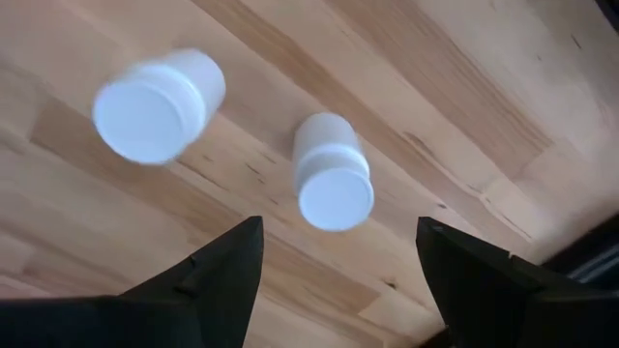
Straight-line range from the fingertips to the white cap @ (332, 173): 3.5 centimeters.
